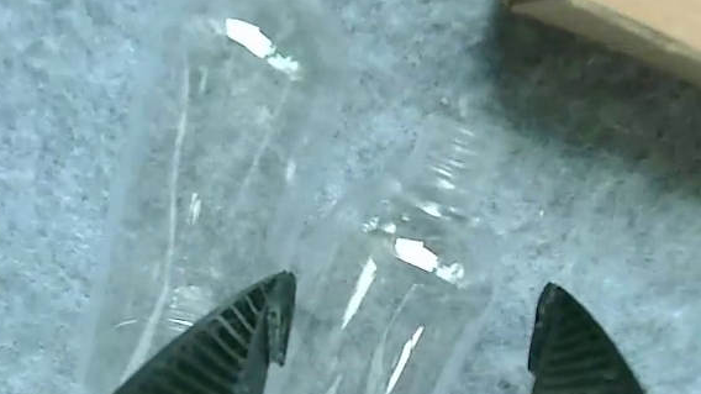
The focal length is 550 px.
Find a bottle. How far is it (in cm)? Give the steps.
Pixel: (243, 95)
Edges: (134, 116), (298, 176)
Span in pixels = sqrt((298 - 134)^2 + (176 - 116)^2) = 175 px
Actual span: about 4.3 cm
Distance = focal length * actual span / span in pixels = 550 * 4.3 / 175 = 13.5 cm
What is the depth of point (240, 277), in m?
0.149
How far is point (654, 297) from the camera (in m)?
0.142
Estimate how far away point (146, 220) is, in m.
0.146
